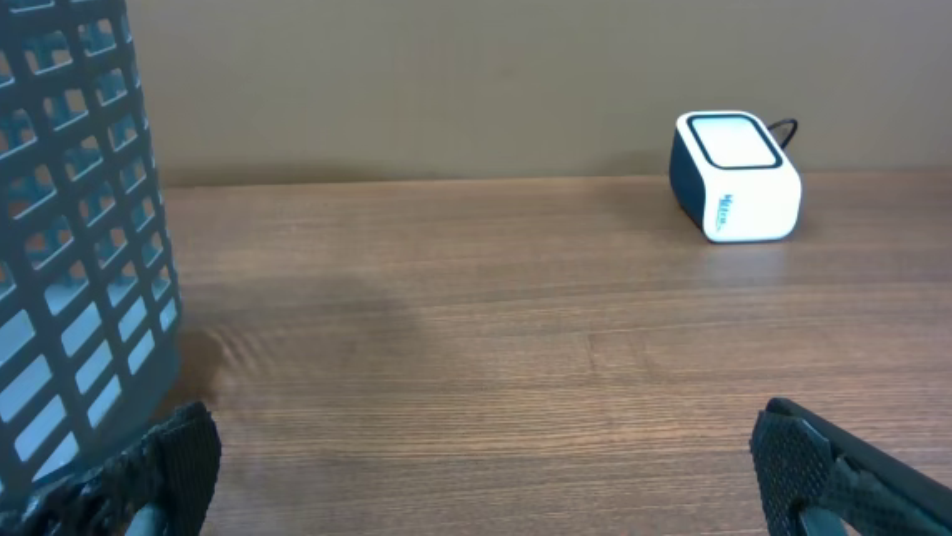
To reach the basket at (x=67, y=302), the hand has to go left.
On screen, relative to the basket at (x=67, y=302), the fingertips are lower.
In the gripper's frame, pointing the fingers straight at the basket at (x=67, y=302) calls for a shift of 0.180 meters left and 0.053 meters down.
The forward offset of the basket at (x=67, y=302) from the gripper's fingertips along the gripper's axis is 0.122 meters.
